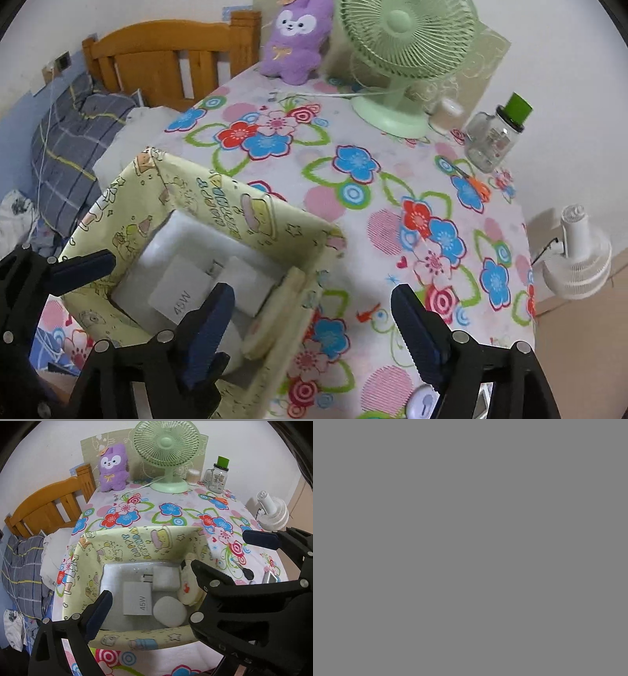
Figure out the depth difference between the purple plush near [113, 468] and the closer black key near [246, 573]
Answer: About 12.2 cm.
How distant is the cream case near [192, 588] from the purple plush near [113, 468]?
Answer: About 50.1 cm.
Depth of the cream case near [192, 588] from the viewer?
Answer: About 16.3 cm.
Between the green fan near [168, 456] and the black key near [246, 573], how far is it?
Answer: About 39.9 cm.
